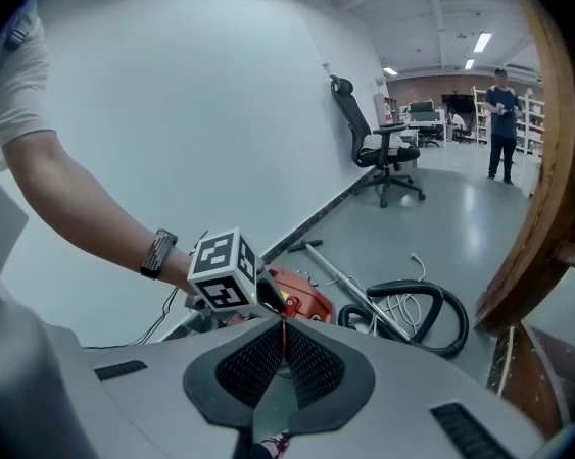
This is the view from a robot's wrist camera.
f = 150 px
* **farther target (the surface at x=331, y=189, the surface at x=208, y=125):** The surface at x=331, y=189.
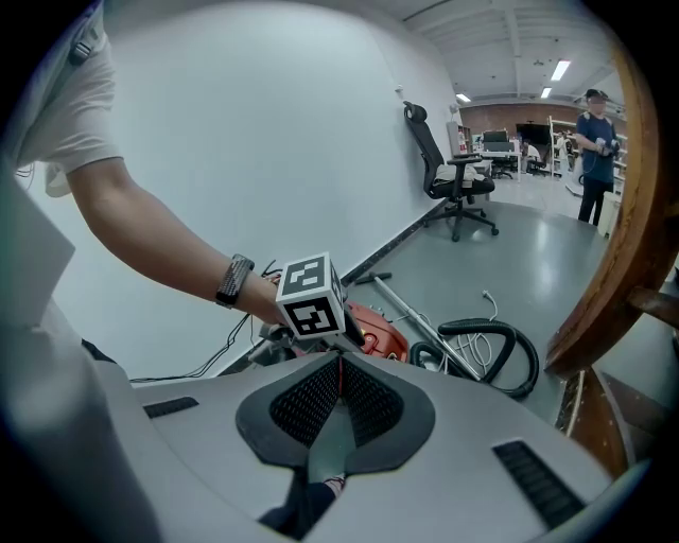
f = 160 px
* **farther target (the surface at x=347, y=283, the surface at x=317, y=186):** The surface at x=347, y=283.
